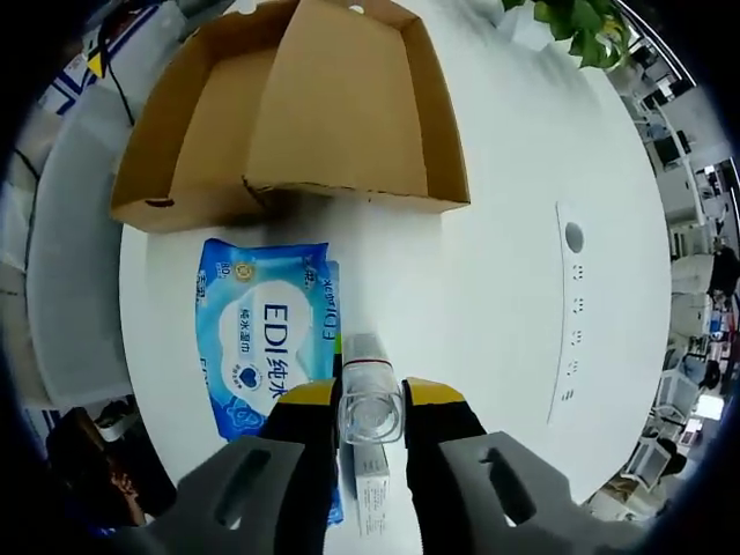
Point (500, 246) nearer to the lens than point (272, 83)? -> no
Point (368, 431) nearer to the lens than point (199, 423)? -> yes
How far back from the lens is point (564, 379) in cm? -> 21.9
Check whether the distance from the camera to point (504, 131) is below 17 centimeters. -> no
Depth estimate for point (449, 213), please. Report lengths in cm. -> 21.9
distance point (500, 246) and point (272, 83)
Report lengths in cm. -> 24.9
What's the spatial distance between point (368, 431) and point (564, 379) in cm? -> 29.6
